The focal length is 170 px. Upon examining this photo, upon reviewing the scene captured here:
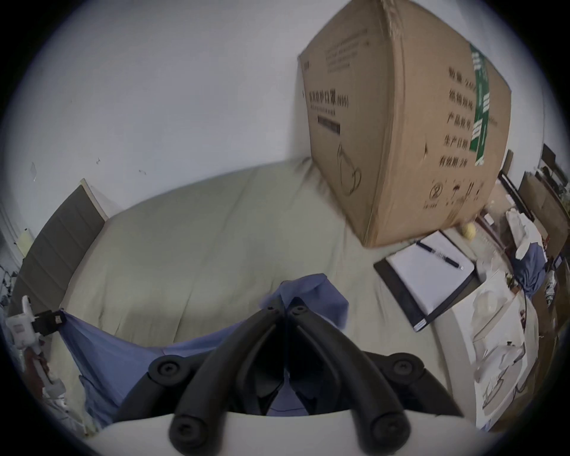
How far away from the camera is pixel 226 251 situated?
1.314 ft

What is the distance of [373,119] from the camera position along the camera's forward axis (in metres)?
0.217

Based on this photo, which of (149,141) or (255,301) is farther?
(149,141)

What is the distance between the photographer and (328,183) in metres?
0.572

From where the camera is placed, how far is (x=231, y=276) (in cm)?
34.6

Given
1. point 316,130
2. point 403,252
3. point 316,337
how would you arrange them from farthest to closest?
point 316,130, point 403,252, point 316,337

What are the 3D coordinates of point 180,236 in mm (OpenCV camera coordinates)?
(-329, 27, 471)

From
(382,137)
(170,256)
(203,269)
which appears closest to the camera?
(382,137)

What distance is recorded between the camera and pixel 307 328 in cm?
7.1

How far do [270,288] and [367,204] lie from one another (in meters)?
0.257

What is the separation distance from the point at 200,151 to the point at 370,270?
84.9 centimetres

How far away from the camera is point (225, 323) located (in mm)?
269

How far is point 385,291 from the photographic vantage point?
27.1 centimetres

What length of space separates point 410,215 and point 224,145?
2.571 ft

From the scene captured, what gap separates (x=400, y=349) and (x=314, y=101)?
0.728 meters

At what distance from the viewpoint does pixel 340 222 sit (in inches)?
16.68

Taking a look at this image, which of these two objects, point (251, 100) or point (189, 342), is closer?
point (189, 342)

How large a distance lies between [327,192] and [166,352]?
0.606 m

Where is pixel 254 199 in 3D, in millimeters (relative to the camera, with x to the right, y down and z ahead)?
(-100, -95, 553)

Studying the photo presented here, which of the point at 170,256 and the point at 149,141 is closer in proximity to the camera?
the point at 170,256

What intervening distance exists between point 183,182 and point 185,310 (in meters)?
0.743

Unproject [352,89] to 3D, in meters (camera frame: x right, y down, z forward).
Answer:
(0.132, -0.270, 0.237)

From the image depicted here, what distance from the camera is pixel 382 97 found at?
0.555ft
